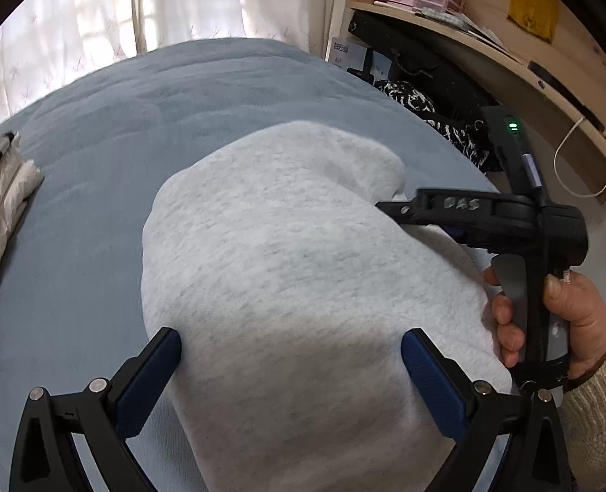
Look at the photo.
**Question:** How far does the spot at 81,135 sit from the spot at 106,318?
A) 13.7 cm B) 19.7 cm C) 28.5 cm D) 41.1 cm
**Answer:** D) 41.1 cm

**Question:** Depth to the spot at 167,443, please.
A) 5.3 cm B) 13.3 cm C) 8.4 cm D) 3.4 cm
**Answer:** B) 13.3 cm

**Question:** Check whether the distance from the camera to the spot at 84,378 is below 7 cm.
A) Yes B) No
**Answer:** B) No

